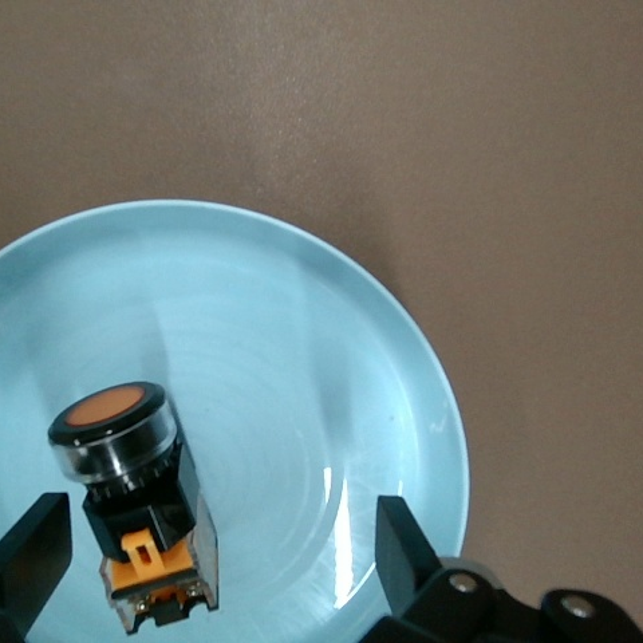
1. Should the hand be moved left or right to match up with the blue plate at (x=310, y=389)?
right
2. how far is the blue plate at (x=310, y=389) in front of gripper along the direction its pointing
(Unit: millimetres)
14 millimetres
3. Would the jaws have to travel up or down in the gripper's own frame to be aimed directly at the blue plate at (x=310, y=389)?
up
